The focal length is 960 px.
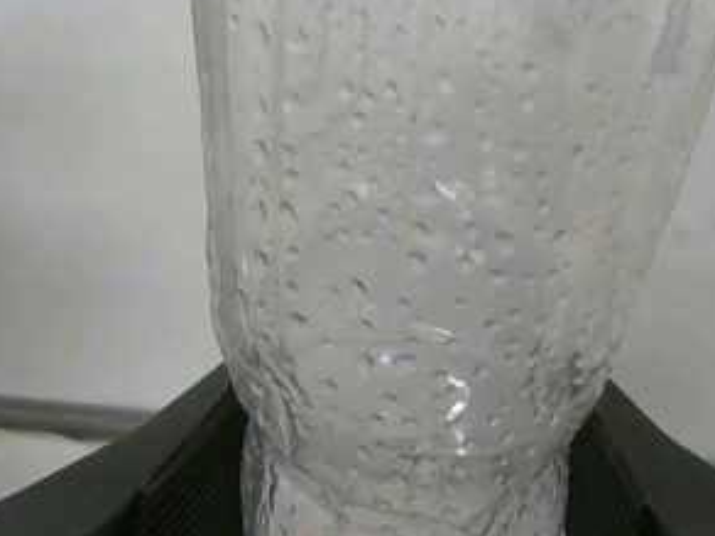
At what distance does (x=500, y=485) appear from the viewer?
4.91 inches

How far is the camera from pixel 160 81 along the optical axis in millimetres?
417

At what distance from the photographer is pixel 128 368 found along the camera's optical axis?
18.39 inches

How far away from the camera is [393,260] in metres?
0.114

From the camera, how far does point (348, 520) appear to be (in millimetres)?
126

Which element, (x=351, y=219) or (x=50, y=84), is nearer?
(x=351, y=219)

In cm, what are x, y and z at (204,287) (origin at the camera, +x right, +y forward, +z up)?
(-6.8, 44.4, -0.9)

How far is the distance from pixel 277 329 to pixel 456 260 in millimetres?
24

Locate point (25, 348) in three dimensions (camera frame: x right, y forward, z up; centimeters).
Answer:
(-15.8, 47.8, -3.9)

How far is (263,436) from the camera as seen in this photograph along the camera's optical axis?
127mm

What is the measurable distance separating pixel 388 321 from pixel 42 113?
0.358m

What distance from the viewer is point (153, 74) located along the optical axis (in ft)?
1.368

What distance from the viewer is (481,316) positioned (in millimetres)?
115

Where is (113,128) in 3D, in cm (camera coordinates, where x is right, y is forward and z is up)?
(-10.5, 42.9, 6.1)

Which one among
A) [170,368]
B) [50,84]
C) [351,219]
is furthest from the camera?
[170,368]

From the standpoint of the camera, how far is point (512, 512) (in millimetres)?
128

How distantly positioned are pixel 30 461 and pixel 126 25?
222mm

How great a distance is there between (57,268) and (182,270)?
0.203 feet

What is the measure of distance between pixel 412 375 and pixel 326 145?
29 mm

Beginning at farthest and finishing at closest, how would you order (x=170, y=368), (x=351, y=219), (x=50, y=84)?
(x=170, y=368) → (x=50, y=84) → (x=351, y=219)

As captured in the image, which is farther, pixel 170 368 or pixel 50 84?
pixel 170 368

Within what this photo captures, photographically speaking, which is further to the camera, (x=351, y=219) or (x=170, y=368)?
(x=170, y=368)
